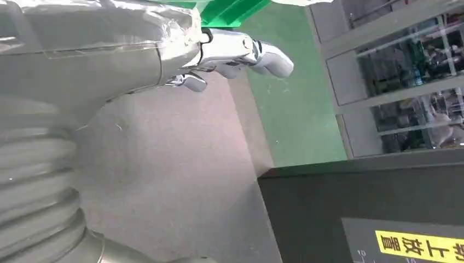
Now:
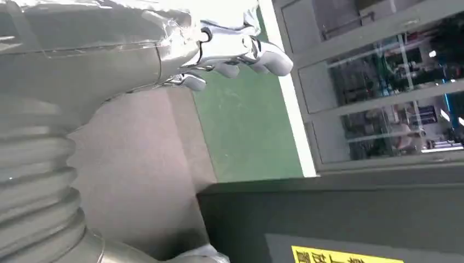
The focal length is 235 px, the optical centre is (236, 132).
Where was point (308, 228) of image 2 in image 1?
[397, 210]
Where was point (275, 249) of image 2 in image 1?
[353, 233]
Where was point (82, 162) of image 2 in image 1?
[156, 140]
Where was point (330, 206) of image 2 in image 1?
[428, 184]
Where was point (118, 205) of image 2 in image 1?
[190, 185]
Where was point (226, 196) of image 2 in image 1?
[293, 179]
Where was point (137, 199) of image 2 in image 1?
[206, 181]
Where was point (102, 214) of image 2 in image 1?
[177, 194]
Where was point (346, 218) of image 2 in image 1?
[452, 197]
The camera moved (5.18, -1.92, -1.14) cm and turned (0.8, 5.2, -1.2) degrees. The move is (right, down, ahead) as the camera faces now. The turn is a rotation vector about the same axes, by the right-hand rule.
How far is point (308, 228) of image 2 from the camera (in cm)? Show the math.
Same point in image 1: (397, 210)
Lens distortion: small
Without the rotation = (397, 210) rotated by (-0.8, -5.2, 1.2) degrees = (366, 212)
Parallax in x = 366 - 308 = 58 px
Pixels from centre = 366 - 236 = 130 px
Depth = (focal length × move right - pixels from centre × move ahead) / parallax = (235 × 5.18 - 130 × (-1.14)) / 58 = (1217.3 - (-148.2)) / 58 = 1365.5 / 58 = 23.5 cm
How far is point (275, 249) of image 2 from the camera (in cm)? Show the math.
Same point in image 1: (353, 233)
Lens distortion: small
Without the rotation = (353, 233) rotated by (-0.8, -5.2, 1.2) degrees = (326, 235)
Parallax in x = 326 - 275 = 51 px
Pixels from centre = 326 - 236 = 90 px
Depth = (focal length × move right - pixels from centre × move ahead) / parallax = (235 × 5.18 - 90 × (-1.14)) / 51 = (1217.3 - (-102.6)) / 51 = 1319.9 / 51 = 25.9 cm
